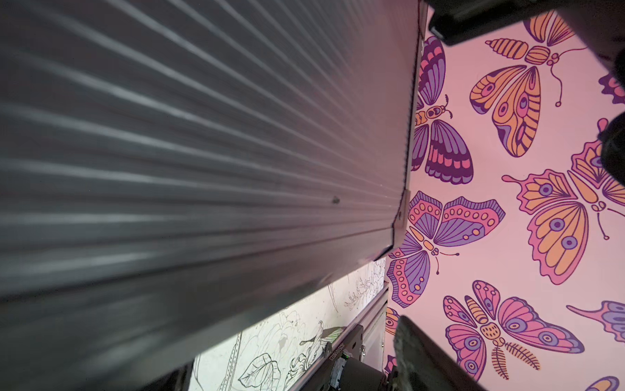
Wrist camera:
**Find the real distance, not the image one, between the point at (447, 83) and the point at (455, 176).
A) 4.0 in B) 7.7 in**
B)

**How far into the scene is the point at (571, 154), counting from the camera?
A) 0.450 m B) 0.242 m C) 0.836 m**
A)

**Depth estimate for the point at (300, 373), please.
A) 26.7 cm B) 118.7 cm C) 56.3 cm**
A)

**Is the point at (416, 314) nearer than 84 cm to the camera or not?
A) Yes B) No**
A)

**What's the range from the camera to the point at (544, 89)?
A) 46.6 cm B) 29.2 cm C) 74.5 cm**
A)

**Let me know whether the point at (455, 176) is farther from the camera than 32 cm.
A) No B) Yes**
B)

